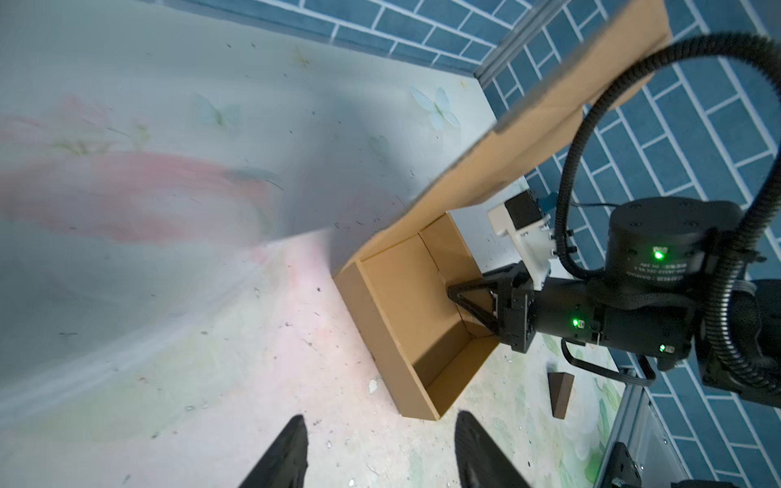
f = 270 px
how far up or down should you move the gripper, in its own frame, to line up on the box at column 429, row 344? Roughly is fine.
13cm down

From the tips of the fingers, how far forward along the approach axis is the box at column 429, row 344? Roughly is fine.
18cm

